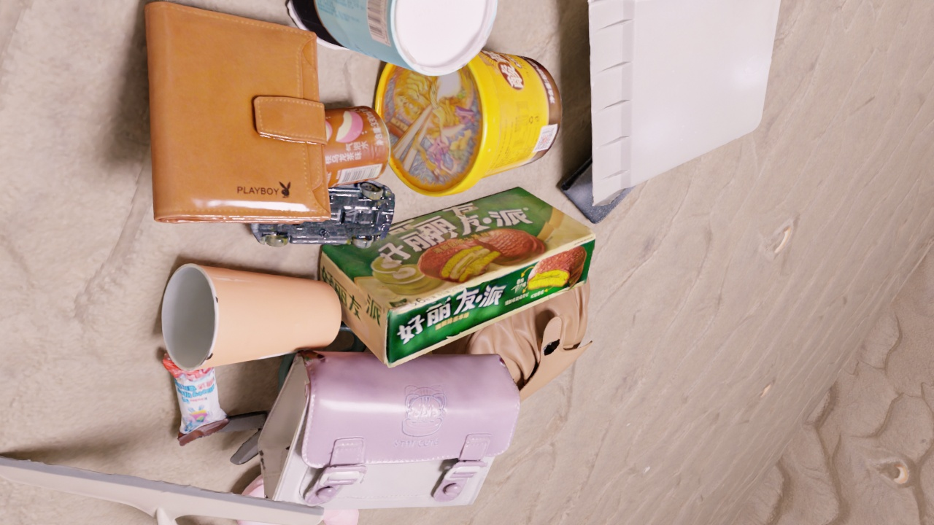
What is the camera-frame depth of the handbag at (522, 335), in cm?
74.0
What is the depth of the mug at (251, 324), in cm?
53.1
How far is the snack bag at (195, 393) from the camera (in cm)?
55.9
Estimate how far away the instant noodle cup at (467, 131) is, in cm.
54.1
